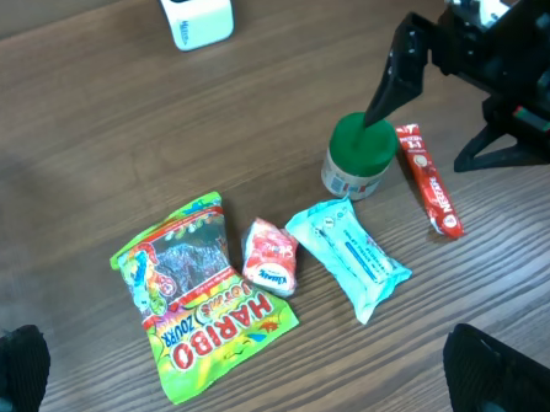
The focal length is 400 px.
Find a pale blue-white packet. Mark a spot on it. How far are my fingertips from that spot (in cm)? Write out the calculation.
Where the fingertips would meet: at (244, 346), depth ≈ 9.5 cm
Pale blue-white packet: at (325, 228), depth ≈ 41.1 cm
Forward = object depth - fingertip depth = 41.1 - 9.5 = 31.6 cm
Right of the fingertips ≈ 8.0 cm
Down from the fingertips ≈ -1.0 cm
Straight-line distance = sqrt(forward^2 + right^2 + down^2) = sqrt(31.6^2 + 8.0^2 + (-1.0)^2) = 32.6 cm
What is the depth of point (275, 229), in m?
0.42
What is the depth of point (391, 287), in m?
0.40
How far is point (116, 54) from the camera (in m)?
0.58
